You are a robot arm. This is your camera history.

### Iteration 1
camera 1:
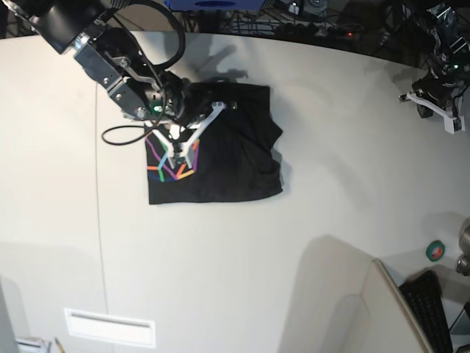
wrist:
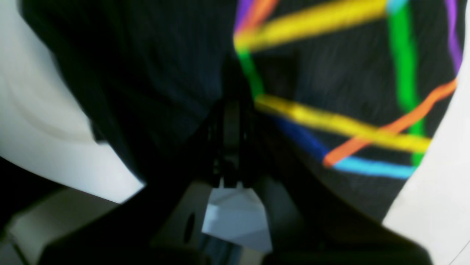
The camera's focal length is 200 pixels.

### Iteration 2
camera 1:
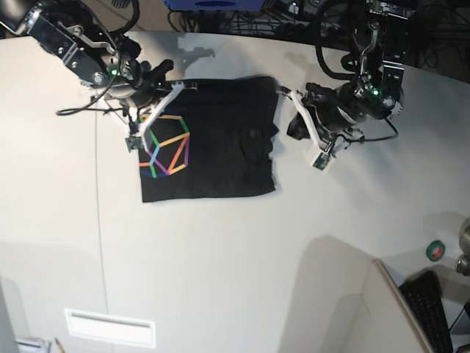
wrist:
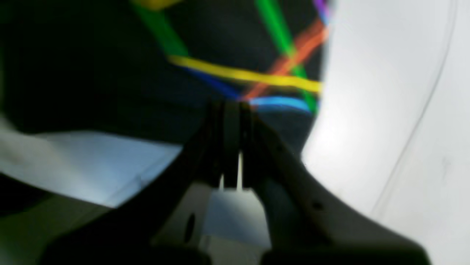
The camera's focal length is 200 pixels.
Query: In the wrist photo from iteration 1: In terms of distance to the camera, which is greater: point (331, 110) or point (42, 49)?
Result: Probably point (42, 49).
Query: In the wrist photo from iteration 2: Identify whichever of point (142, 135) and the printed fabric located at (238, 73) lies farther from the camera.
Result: Point (142, 135), it's more distant.
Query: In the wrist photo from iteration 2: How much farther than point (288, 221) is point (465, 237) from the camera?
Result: I'd say 0.11 metres.
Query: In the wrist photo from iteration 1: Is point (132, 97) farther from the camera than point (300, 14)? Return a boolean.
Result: true
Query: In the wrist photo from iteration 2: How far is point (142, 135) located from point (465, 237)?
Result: 0.29 metres
